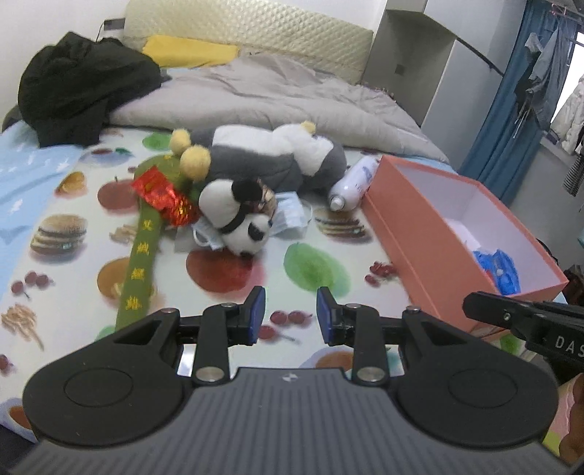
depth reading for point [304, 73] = 109 centimeters
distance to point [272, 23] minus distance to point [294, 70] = 43 centimeters
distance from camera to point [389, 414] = 4 centimeters
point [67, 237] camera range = 29 centimeters
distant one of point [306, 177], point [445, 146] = Point [445, 146]
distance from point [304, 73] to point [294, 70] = 5 centimeters
